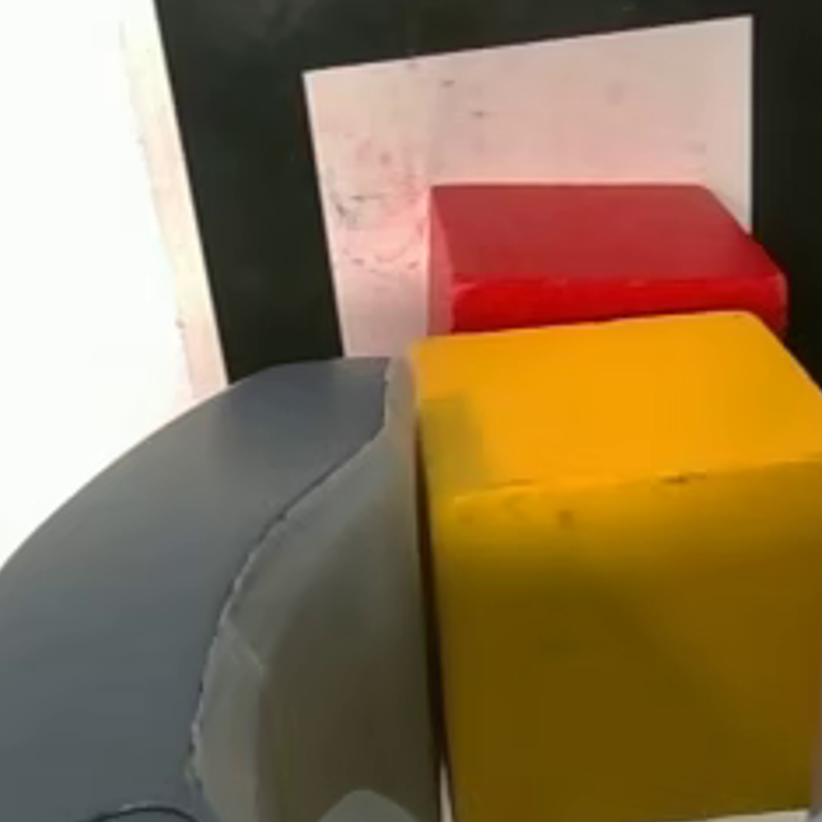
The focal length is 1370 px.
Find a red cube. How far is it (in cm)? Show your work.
Pixel: (603, 250)
Edge pixels: (431, 257), (767, 257)
Apparent span = 767 - 431 = 336 px
True span ≈ 4.2 cm
Depth = focal length × true span / apparent span = 1370 × 4.2 / 336 = 17.1 cm
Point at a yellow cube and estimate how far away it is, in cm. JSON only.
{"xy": [631, 571], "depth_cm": 12.0}
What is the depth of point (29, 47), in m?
0.181
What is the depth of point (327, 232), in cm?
19.6
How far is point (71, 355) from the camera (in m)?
0.203
